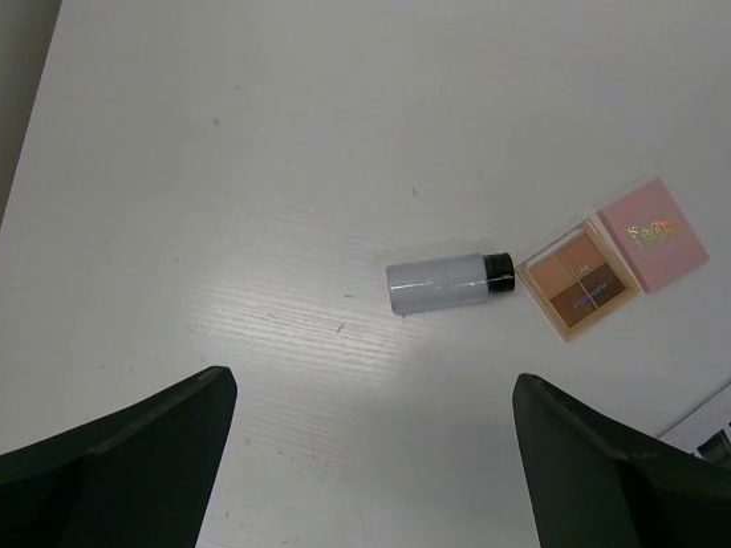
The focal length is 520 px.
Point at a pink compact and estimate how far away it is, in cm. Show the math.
Pixel: (646, 224)
Endpoints: (628, 194), (678, 277)
Span in the image = √((678 − 628)² + (277 − 194)²) = 97 px
True span ≈ 7.3 cm
Depth = focal length × true span / span in the image = 520 × 7.3 / 97 = 39.1 cm
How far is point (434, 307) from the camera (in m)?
0.385
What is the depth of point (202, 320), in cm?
40.5
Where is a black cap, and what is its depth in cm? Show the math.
Pixel: (499, 264)
Endpoints: (497, 253), (503, 292)
Span in the image = √((503 − 497)² + (292 − 253)²) = 39 px
True span ≈ 2.9 cm
Depth = focal length × true span / span in the image = 520 × 2.9 / 39 = 38.7 cm
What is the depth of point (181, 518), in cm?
11.6
